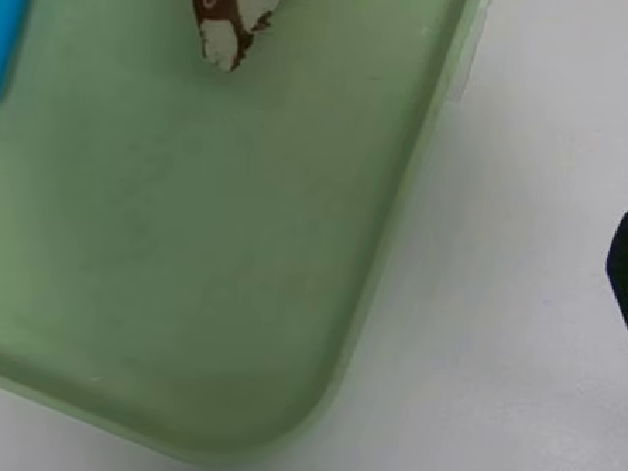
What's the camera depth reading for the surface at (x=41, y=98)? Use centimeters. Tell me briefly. The camera is separated from the surface at (x=41, y=98) by 25.2 centimeters.
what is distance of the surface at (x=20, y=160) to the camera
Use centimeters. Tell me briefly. The camera is separated from the surface at (x=20, y=160) by 25.1 centimeters.
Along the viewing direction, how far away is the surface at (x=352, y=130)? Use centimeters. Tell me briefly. The surface at (x=352, y=130) lies at roughly 24.6 centimeters from the camera.
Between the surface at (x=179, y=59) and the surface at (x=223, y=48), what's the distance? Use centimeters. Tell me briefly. Going straight from the surface at (x=179, y=59) to the surface at (x=223, y=48) covers 2.8 centimeters.
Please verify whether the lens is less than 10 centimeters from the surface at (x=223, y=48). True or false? False.
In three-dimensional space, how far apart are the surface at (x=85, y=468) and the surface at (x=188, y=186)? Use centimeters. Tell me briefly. From the surface at (x=85, y=468) to the surface at (x=188, y=186) it is 8.2 centimeters.
